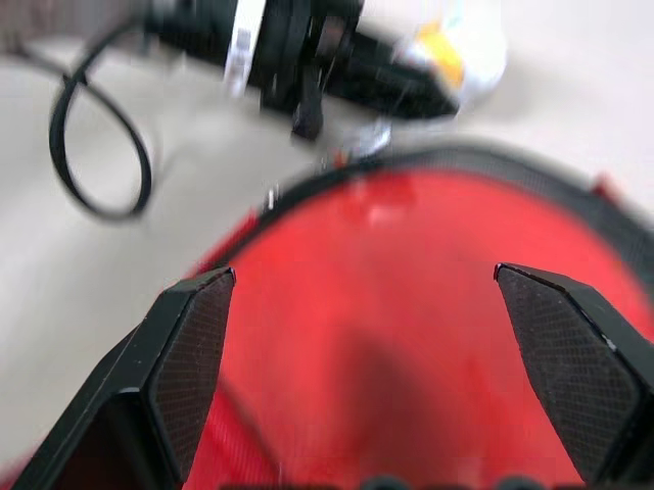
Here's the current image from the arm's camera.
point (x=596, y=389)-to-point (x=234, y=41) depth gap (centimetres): 10
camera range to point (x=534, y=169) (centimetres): 19
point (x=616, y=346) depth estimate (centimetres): 6
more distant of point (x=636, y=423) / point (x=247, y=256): point (x=247, y=256)
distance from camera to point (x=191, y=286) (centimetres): 8
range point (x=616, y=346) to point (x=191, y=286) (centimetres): 8
